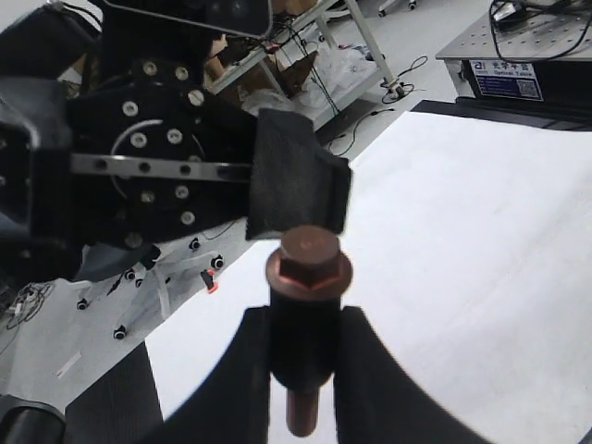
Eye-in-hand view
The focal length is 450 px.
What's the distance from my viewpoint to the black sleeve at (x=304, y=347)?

approximately 104 millimetres

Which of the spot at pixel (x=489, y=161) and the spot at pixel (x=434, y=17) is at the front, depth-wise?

the spot at pixel (x=489, y=161)

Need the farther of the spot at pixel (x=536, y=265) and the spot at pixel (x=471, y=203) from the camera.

the spot at pixel (x=471, y=203)

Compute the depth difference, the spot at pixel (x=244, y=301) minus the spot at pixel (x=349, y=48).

approximately -2109 millimetres

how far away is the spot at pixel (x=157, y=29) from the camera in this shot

approximately 190 millimetres

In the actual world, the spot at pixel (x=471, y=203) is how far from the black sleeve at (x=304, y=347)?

approximately 511 millimetres

